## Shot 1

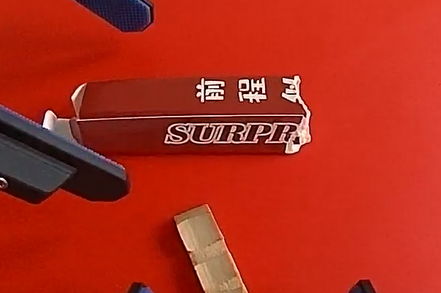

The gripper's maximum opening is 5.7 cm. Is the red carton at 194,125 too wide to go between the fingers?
no

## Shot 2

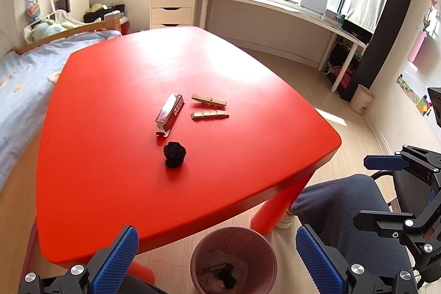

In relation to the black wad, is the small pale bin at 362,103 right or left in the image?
right

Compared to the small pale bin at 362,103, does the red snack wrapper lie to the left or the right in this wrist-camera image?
left

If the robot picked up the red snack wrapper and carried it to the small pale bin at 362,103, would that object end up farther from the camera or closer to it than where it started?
farther

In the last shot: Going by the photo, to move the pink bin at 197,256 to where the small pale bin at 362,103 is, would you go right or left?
right

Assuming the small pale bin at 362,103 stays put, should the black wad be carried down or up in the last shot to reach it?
up

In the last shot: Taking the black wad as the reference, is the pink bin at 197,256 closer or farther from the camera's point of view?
farther

